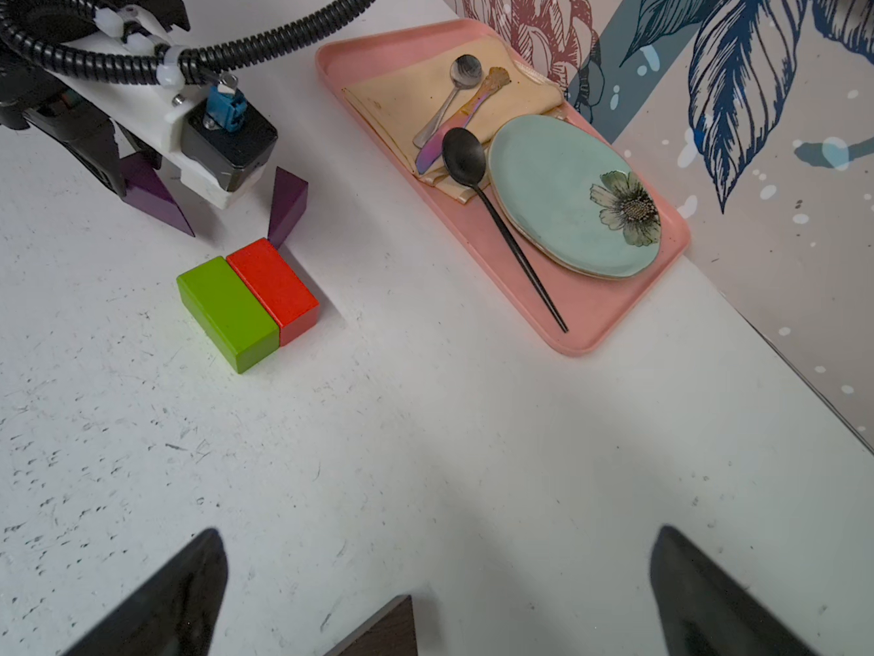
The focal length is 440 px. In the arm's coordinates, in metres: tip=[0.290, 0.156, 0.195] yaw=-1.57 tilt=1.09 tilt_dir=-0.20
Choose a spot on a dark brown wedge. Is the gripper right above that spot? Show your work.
Dark brown wedge: at (359, 652)
Going straight down, the gripper lands at: (323, 586)
Offset right in the image ≈ 0.017 m
Offset up in the image ≈ -0.025 m
Image right, in the arm's axes = (cos(yaw), sin(yaw)) = (cos(-1.57), sin(-1.57)) = (0.001, -1.000)
Image up, in the arm's axes = (-sin(yaw), cos(yaw)) = (1.000, 0.001)
Move = offset right × image right + offset up × image up = 0.017 × (0.001, -1.000) + (-0.025) × (1.000, 0.001) = (-0.025, -0.017) m
New position = tip + move = (0.290, 0.156) + (-0.025, -0.017) = (0.265, 0.139) m
Distance to move = √((-0.025)² + (-0.017)²) = 0.030 m
Lined up (within 0.02 m)? 0.030 ≥ 0.02, so no
